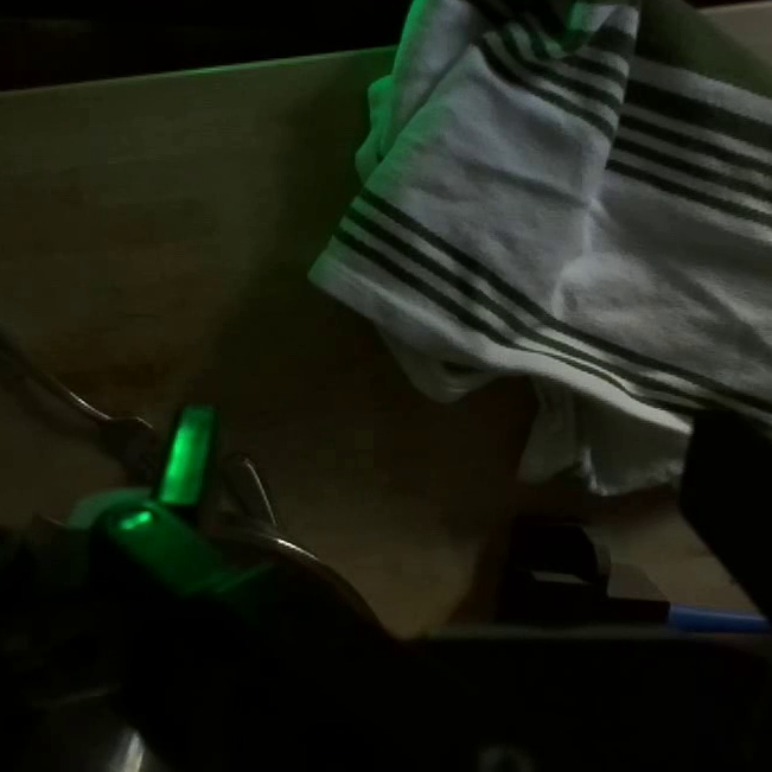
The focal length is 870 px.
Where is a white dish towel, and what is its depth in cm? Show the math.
Position in the image: (644, 234)
Endpoints: (522, 375), (748, 52)
Size in the image = √((748 - 522)² + (375 - 52)²) = 394 px
Actual size ≈ 19.8 cm
Distance from the camera = focal length · actual size / size in the image = 870 · 19.8 / 394 = 43.7 cm
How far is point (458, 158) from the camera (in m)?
0.434
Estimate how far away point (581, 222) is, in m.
0.449
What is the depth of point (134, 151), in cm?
48.4
